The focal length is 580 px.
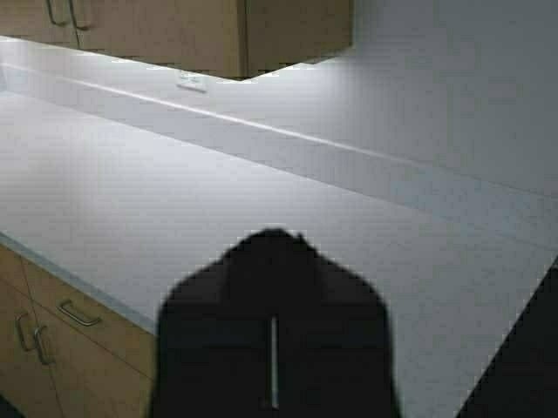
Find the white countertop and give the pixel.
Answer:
(174, 199)

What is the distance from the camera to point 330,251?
105.8 centimetres
